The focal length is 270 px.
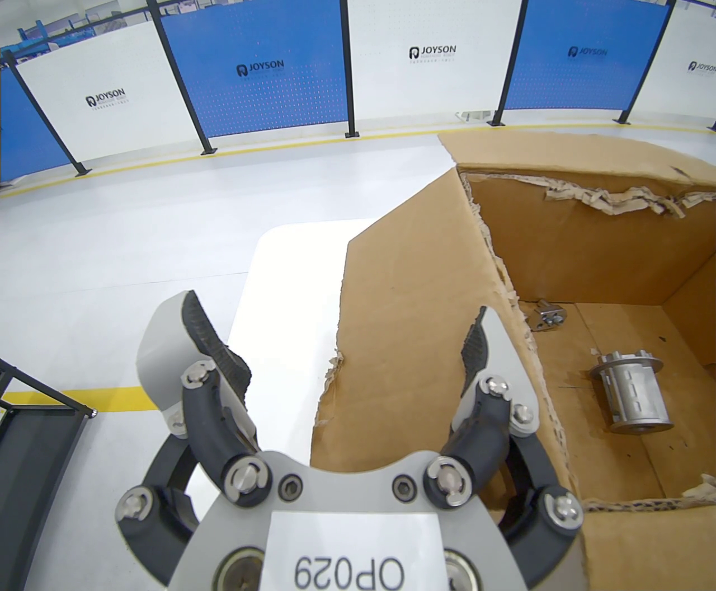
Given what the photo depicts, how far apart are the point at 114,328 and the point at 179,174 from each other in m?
1.709

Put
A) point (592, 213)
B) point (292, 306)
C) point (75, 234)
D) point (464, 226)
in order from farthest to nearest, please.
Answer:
point (75, 234), point (292, 306), point (592, 213), point (464, 226)

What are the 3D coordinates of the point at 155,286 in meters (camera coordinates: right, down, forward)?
(-1.046, -0.083, 1.423)

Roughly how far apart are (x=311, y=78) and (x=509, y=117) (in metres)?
2.037

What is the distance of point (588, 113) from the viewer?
8.700ft

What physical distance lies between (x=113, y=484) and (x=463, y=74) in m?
3.586

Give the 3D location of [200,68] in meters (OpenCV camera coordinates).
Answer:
(-1.254, -1.980, 2.135)

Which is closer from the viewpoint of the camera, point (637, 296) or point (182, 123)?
point (637, 296)

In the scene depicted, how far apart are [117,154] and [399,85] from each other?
2.882 m

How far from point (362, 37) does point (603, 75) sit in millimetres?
2399

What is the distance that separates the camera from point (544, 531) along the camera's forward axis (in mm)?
66

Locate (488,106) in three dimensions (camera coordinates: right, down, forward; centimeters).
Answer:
(138.9, -194.2, 254.6)

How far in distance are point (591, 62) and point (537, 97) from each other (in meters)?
0.554

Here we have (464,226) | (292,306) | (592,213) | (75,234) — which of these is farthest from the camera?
(75,234)

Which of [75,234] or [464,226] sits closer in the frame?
[464,226]

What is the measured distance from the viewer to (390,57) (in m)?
2.217

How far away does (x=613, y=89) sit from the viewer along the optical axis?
2.406 m

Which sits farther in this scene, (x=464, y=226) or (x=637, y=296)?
(x=637, y=296)

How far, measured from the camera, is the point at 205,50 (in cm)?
204.1

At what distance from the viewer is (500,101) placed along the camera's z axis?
251.7 cm

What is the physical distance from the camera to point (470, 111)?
2578 mm

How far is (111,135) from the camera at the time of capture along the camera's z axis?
2440mm

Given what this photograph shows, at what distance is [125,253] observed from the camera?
1638 millimetres
